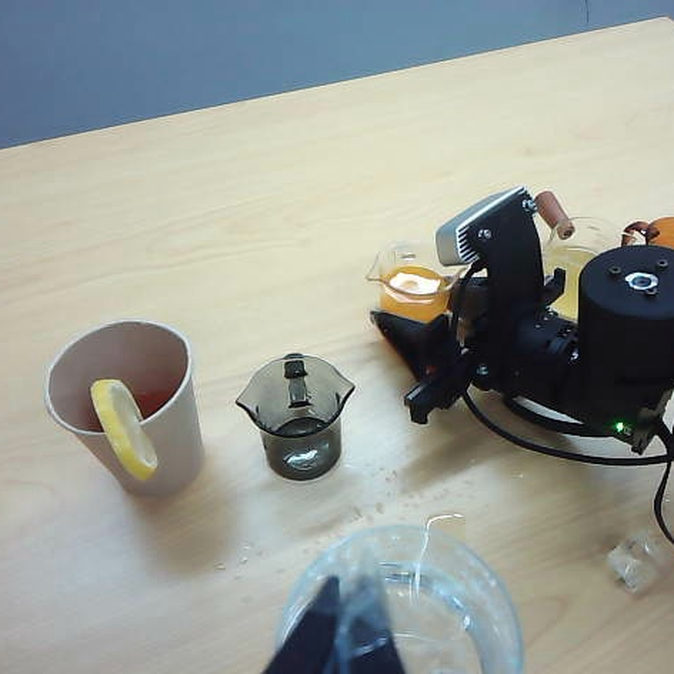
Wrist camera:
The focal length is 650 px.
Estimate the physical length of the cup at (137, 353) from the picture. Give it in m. 0.103 metres.
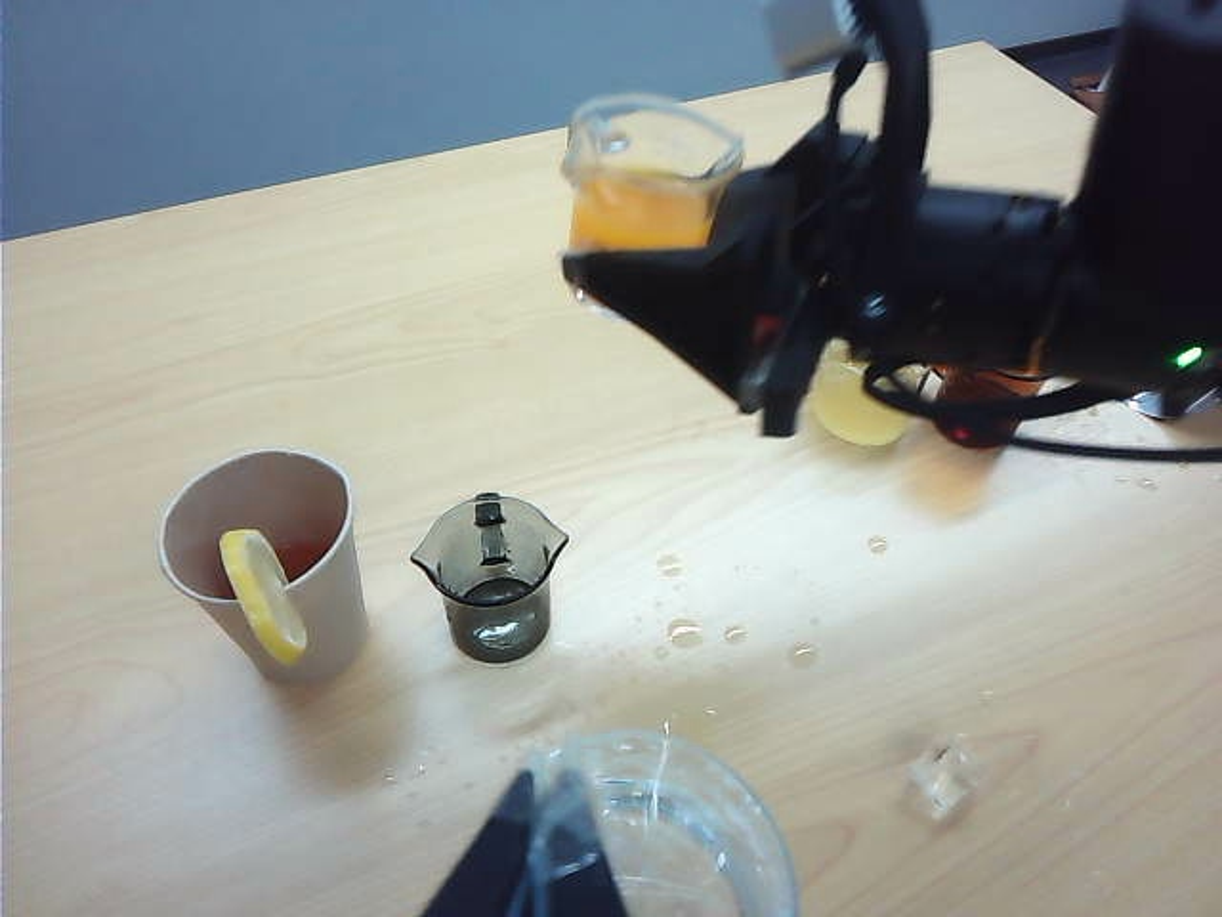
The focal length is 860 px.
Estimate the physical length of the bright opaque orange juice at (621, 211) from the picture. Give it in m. 0.048 metres.
